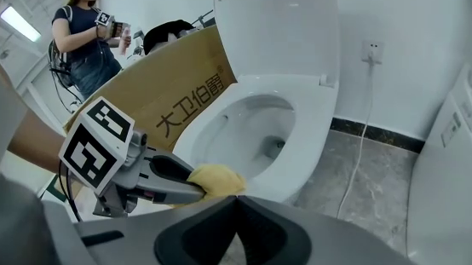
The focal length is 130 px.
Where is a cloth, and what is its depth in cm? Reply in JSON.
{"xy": [217, 180], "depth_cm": 18.0}
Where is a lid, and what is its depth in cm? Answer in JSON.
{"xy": [276, 28], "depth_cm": 27.7}
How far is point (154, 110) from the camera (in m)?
0.39
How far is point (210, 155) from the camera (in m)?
0.39
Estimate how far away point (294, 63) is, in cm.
31.8
